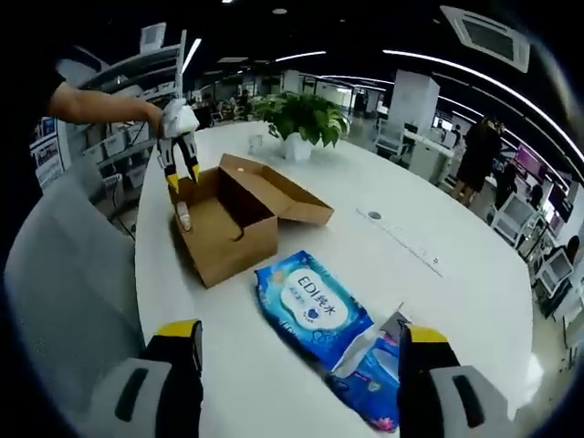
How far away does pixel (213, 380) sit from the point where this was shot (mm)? about 186mm
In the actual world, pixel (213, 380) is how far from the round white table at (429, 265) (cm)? about 48cm
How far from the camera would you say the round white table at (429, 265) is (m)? about 0.38m
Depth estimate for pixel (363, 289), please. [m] about 0.33m
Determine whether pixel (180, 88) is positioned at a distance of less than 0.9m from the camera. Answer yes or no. no
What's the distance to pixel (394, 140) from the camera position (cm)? about 265cm
